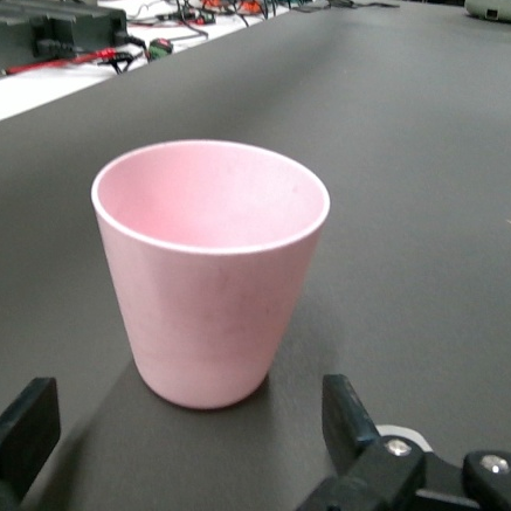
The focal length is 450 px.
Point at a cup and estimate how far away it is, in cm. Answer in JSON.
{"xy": [208, 271], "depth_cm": 12.1}
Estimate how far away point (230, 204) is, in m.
0.185
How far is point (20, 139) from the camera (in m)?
0.377
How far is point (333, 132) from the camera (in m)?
0.430
